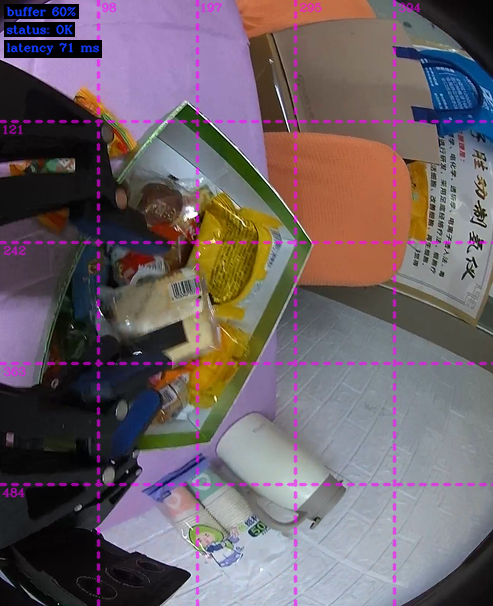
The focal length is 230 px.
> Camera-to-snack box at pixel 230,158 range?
~16.4 centimeters.
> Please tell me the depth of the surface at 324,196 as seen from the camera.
~43.7 centimeters.
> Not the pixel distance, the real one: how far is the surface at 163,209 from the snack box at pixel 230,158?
~7.5 centimeters.
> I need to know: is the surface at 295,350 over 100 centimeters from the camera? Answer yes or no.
No.
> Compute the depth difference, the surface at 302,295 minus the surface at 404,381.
~49.2 centimeters.
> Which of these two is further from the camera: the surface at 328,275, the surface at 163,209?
The surface at 328,275.
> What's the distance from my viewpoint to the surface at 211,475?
~35.2 centimeters.
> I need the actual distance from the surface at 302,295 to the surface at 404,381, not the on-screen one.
~59.5 centimeters.
